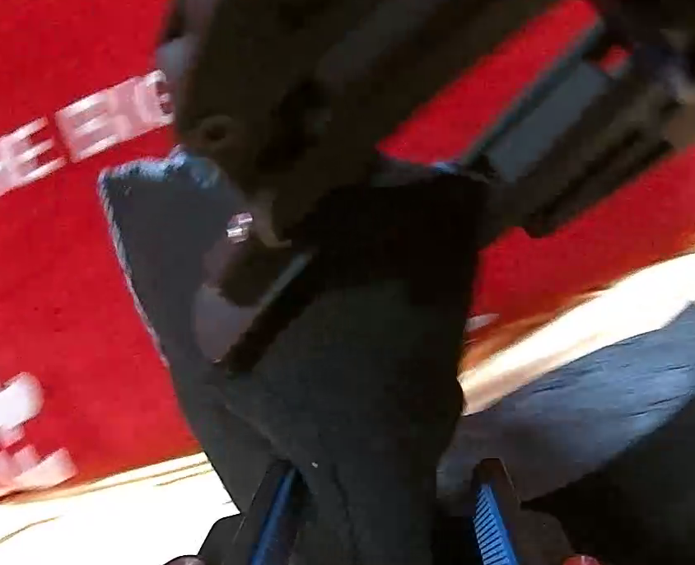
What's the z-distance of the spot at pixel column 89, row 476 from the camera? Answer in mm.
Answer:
346 millimetres
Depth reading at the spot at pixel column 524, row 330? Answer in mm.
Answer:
377 millimetres
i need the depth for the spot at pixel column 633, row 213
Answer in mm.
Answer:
342 millimetres
